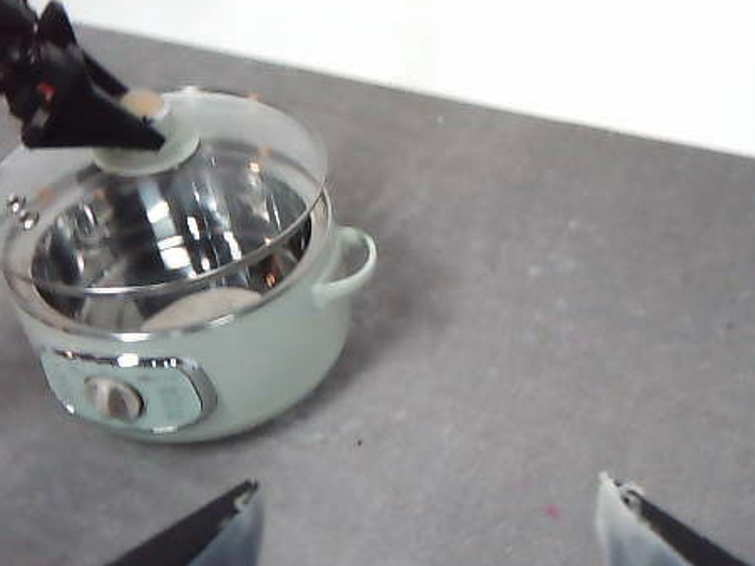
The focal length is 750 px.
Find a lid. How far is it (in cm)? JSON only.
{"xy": [76, 221], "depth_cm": 58.2}
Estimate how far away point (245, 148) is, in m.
0.594
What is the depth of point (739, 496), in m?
0.553
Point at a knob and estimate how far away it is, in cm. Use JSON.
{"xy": [114, 397], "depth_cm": 50.2}
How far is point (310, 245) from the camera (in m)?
0.552
